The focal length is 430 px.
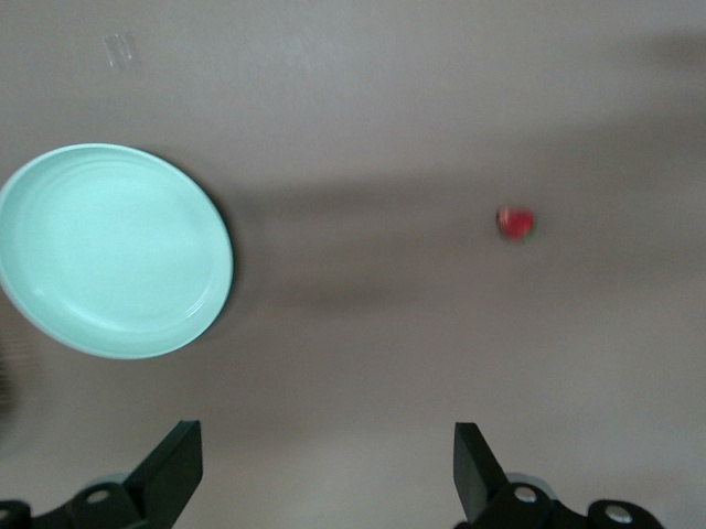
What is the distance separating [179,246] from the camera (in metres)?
0.396

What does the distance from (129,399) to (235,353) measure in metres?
0.126

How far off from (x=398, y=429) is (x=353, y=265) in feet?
0.691

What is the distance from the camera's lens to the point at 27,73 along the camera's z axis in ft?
1.127

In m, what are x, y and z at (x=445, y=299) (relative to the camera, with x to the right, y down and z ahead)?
(0.092, 0.031, 0.447)

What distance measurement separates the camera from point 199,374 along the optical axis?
1.472 ft

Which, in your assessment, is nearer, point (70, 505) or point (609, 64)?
point (70, 505)

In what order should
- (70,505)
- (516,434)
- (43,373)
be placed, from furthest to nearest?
(516,434), (43,373), (70,505)

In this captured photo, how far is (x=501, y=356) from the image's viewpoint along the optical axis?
0.477m

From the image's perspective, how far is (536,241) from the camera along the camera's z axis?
43.5 cm

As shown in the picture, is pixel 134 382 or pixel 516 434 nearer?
pixel 134 382

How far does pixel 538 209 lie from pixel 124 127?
39.0cm

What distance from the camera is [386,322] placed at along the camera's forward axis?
0.449 metres

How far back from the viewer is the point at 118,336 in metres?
0.412

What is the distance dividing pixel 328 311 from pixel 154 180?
0.202 m

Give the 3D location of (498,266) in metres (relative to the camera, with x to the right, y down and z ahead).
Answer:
(0.146, -0.003, 0.440)

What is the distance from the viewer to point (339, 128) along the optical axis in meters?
0.380
